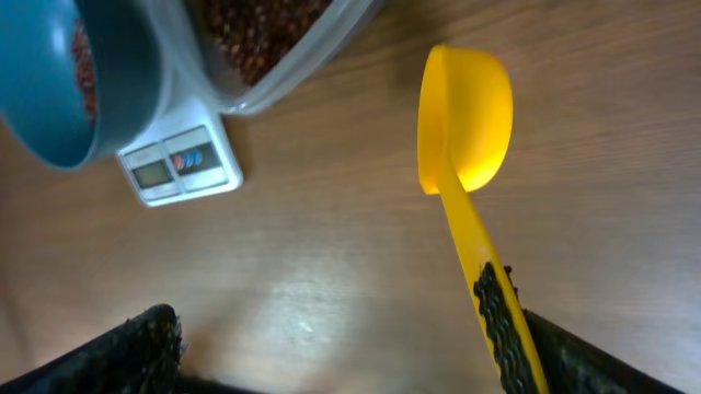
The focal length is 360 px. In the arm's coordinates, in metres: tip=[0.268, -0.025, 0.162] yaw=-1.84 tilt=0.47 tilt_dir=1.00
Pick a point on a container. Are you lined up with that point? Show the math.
Container: pixel (191, 49)
Where the gripper would land: (459, 183)
Offset right in the image: about -0.170 m
Offset up in the image: about 0.086 m
Image right, in the arm's axes = (cos(yaw), sin(yaw)) = (cos(-1.84), sin(-1.84)) = (-0.266, -0.964)
Image up, in the arm's axes = (-sin(yaw), cos(yaw)) = (0.964, -0.266)
Move = offset right * image right + offset up * image up = -0.170 * (-0.266, -0.964) + 0.086 * (0.964, -0.266) = (0.128, 0.141) m
Target = tip + move = (0.268, -0.025) + (0.128, 0.141) = (0.396, 0.116) m
Distance to move = sqrt(0.128^2 + 0.141^2) = 0.190 m
Lined up (within 0.02 m)? 0.190 >= 0.02, so no
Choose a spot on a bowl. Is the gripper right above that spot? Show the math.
Bowl: pixel (69, 141)
Where the gripper would land: (459, 183)
Offset right in the image: about -0.335 m
Offset up in the image: about 0.015 m
Image right, in the arm's axes = (cos(yaw), sin(yaw)) = (cos(-1.84), sin(-1.84)) = (-0.266, -0.964)
Image up, in the arm's axes = (-sin(yaw), cos(yaw)) = (0.964, -0.266)
Move = offset right * image right + offset up * image up = -0.335 * (-0.266, -0.964) + 0.015 * (0.964, -0.266) = (0.104, 0.319) m
Target = tip + move = (0.268, -0.025) + (0.104, 0.319) = (0.372, 0.294) m
Distance to move = sqrt(0.104^2 + 0.319^2) = 0.336 m
Lined up (within 0.02 m)? 0.336 >= 0.02, so no
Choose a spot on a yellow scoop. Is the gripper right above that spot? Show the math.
Yellow scoop: pixel (466, 104)
Where the gripper would land: (459, 183)
Offset right in the image: about 0.013 m
Offset up in the image: about 0.055 m
Image right, in the arm's axes = (cos(yaw), sin(yaw)) = (cos(-1.84), sin(-1.84)) = (-0.266, -0.964)
Image up, in the arm's axes = (-sin(yaw), cos(yaw)) = (0.964, -0.266)
Move = offset right * image right + offset up * image up = 0.013 * (-0.266, -0.964) + 0.055 * (0.964, -0.266) = (0.050, -0.027) m
Target = tip + move = (0.268, -0.025) + (0.050, -0.027) = (0.318, -0.052) m
Distance to move = sqrt(0.050^2 + (-0.027)^2) = 0.057 m
Lined up (within 0.02 m)? 0.057 >= 0.02, so no
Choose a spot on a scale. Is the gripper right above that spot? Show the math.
Scale: pixel (179, 162)
Where the gripper would land: (459, 183)
Offset right in the image: about -0.259 m
Offset up in the image: about -0.007 m (measured in the arm's xy plane; from this camera angle, the point appears above the landing spot)
Image right, in the arm's axes = (cos(yaw), sin(yaw)) = (cos(-1.84), sin(-1.84)) = (-0.266, -0.964)
Image up, in the arm's axes = (-sin(yaw), cos(yaw)) = (0.964, -0.266)
Move = offset right * image right + offset up * image up = -0.259 * (-0.266, -0.964) + (-0.007) * (0.964, -0.266) = (0.062, 0.252) m
Target = tip + move = (0.268, -0.025) + (0.062, 0.252) = (0.330, 0.227) m
Distance to move = sqrt(0.062^2 + 0.252^2) = 0.260 m
Lined up (within 0.02 m)? 0.260 >= 0.02, so no
